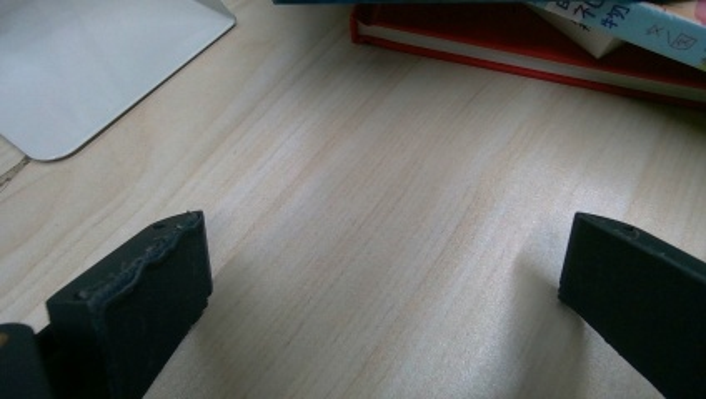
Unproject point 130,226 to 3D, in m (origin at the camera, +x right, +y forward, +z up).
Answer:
(-0.064, 0.104, -0.008)

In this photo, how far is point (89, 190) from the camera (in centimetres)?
10.9

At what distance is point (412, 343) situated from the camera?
0.09m

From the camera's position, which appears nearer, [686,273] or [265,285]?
[686,273]

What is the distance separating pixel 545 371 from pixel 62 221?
137 mm

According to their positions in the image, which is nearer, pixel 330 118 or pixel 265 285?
pixel 265 285

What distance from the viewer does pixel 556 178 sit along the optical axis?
11.0 cm

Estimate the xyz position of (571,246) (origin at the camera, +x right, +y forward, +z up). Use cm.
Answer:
(4.9, 8.0, -1.1)

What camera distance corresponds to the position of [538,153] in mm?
114

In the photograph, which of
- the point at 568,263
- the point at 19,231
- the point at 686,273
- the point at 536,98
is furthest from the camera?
the point at 536,98

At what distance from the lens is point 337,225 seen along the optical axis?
0.10m

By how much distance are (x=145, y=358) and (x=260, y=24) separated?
0.13 metres

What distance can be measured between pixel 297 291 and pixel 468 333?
0.04m

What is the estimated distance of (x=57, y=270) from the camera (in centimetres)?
9.8

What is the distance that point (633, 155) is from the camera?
11.4 cm

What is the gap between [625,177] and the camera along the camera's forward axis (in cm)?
11.1

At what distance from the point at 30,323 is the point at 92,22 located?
0.12 meters

